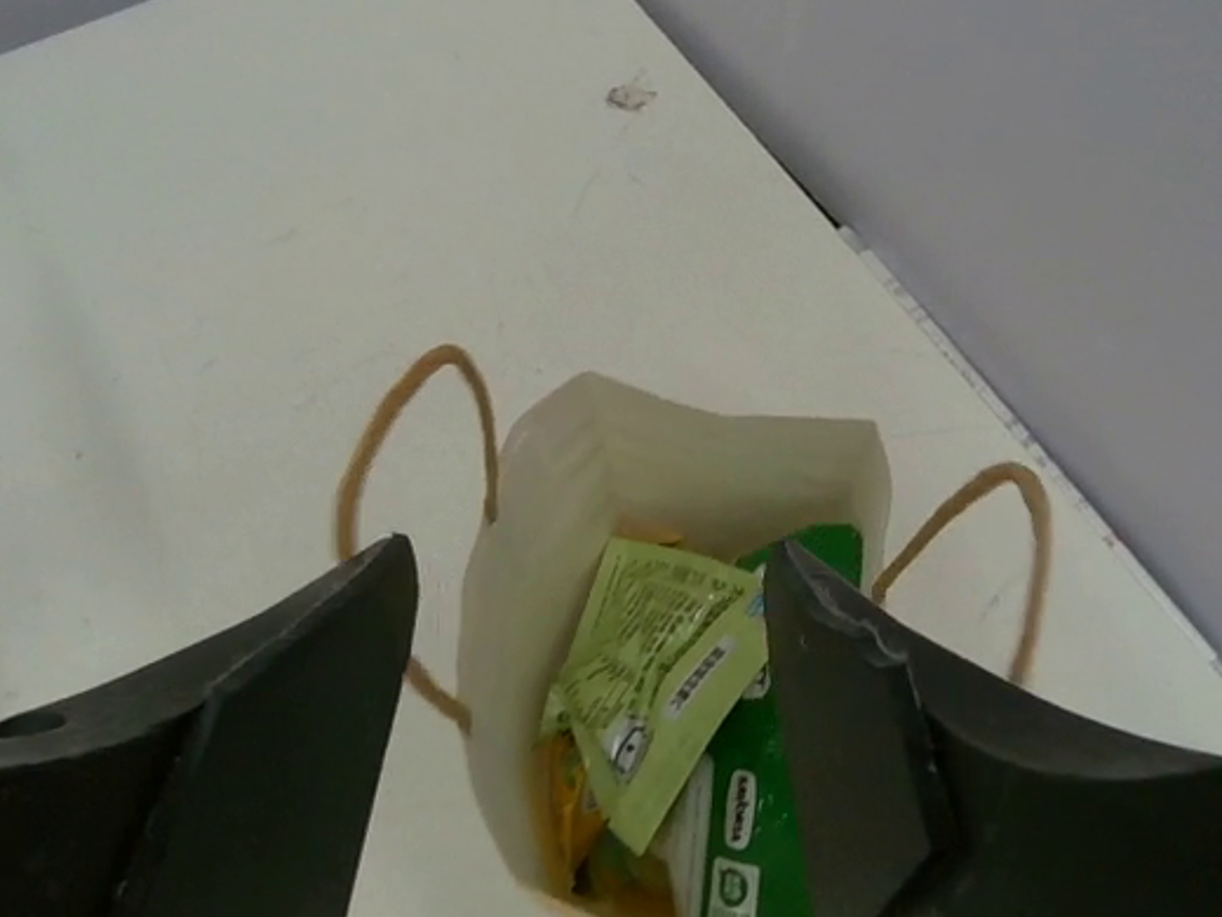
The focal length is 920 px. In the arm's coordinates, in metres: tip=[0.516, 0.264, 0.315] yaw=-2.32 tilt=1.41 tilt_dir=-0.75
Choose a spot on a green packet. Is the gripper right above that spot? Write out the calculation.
Green packet: pixel (666, 652)
Where the gripper would land: (605, 763)
Error right in the image ≈ 0.019 m
Error up in the image ≈ 0.030 m
Image right, in the arm's axes = (cos(yaw), sin(yaw)) = (cos(-2.32), sin(-2.32)) = (-0.681, -0.732)
Image up, in the arm's axes = (-sin(yaw), cos(yaw)) = (0.732, -0.681)
Move = error right · image right + error up · image up = 0.019 · (-0.681, -0.732) + 0.030 · (0.732, -0.681) = (0.009, -0.034) m
New position = tip + move = (0.516, 0.264) + (0.009, -0.034) = (0.525, 0.230) m
Length of the move = √(0.009² + (-0.034)²) = 0.035 m
Lined up (within 0.02 m)? 0.035 ≥ 0.02, so no
